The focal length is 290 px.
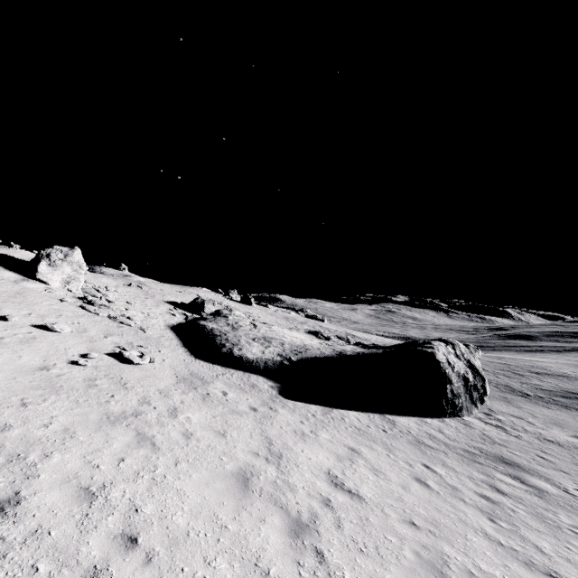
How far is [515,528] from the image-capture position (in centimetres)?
750

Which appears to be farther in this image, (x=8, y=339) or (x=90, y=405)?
(x=8, y=339)

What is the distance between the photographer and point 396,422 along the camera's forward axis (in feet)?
52.6

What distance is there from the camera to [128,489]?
18.0ft

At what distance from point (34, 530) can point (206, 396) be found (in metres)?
8.04

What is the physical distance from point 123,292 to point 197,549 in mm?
27522

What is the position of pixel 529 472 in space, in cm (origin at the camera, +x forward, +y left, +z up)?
(1194, -994, -759)

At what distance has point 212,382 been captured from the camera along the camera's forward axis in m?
14.3

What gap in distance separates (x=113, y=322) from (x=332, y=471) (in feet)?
54.2

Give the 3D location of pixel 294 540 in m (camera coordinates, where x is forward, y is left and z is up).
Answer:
(5.27, -0.11, -4.58)

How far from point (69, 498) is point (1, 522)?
2.85ft

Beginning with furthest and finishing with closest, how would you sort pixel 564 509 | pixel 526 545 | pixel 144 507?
pixel 564 509
pixel 526 545
pixel 144 507

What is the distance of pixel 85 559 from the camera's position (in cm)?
393

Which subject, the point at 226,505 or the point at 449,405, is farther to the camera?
the point at 449,405

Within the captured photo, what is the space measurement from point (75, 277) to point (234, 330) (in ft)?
41.4

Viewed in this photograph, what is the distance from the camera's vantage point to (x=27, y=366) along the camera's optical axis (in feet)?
32.4

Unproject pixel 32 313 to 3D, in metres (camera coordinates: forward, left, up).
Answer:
(14.78, 13.10, -1.27)

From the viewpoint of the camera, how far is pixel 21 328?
496 inches

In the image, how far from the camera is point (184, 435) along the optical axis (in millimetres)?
8164

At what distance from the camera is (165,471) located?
6.30 metres

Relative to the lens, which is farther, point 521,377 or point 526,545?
point 521,377

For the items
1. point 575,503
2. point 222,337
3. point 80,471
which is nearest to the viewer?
point 80,471

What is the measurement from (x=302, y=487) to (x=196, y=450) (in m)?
2.85
